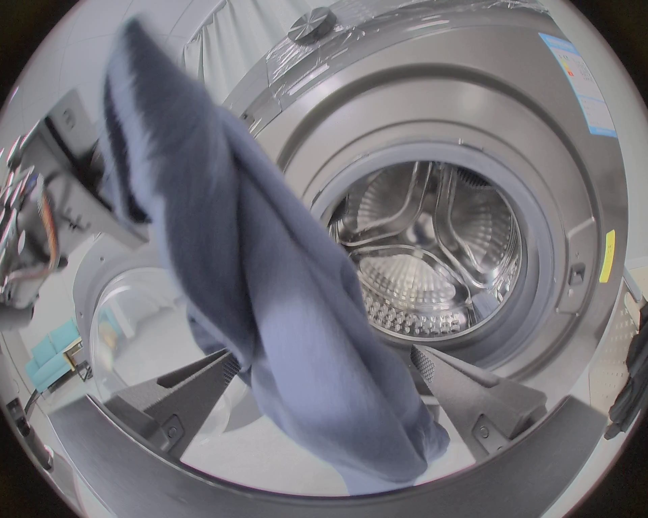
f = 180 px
**Question:** Relative to the camera, is the spot at (x=331, y=137) nearer than the spot at (x=425, y=281)? (Y/N)
**Answer:** Y

**Question:** Report the depth value at the spot at (x=304, y=162).
**Answer:** 195 mm

**Question:** Tell me whether the spot at (x=418, y=145) is closer to the camera than the spot at (x=337, y=204). (Y/N)
**Answer:** Y

**Question:** Not the pixel distance, the real one: how far is the spot at (x=425, y=281) from the spot at (x=418, y=145)?
**Answer:** 403 mm

**Question:** What's the camera depth reading for the spot at (x=371, y=243)?
**Answer:** 502 mm

**Question:** If I'm looking through this camera, how far away is the spot at (x=435, y=184)?
**Answer:** 350 mm

**Question:** For the log: distance between the spot at (x=331, y=137) and the spot at (x=337, y=204)?
**Answer:** 83 mm

